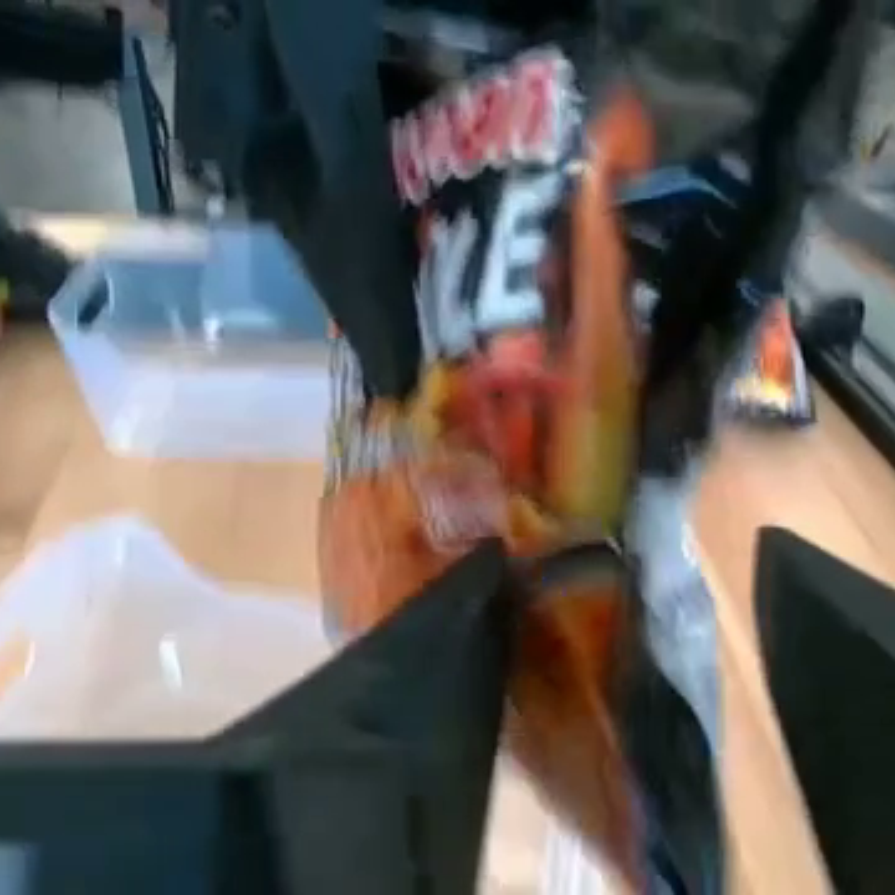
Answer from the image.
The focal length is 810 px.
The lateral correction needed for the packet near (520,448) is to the left.
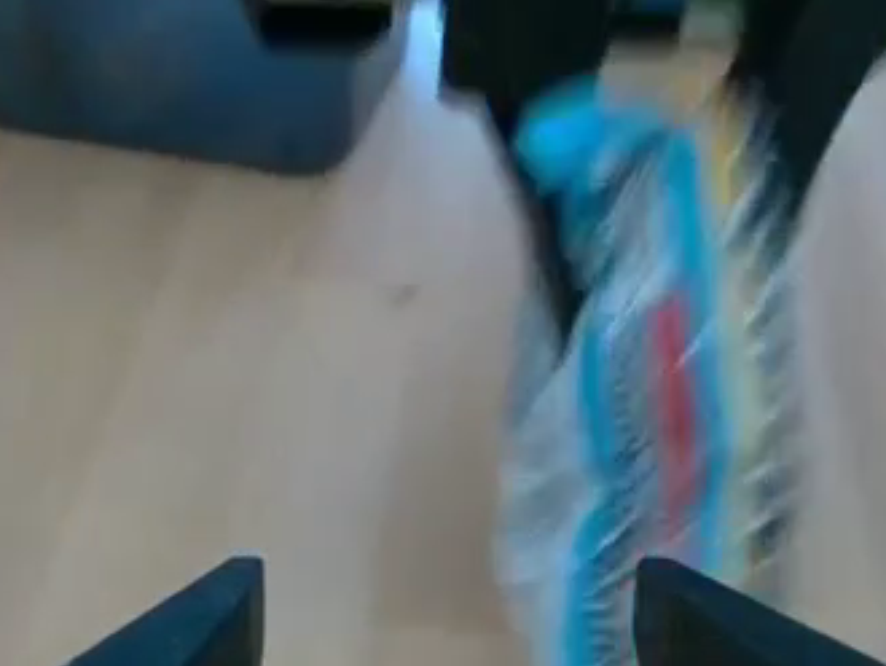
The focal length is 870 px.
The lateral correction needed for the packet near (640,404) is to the right.
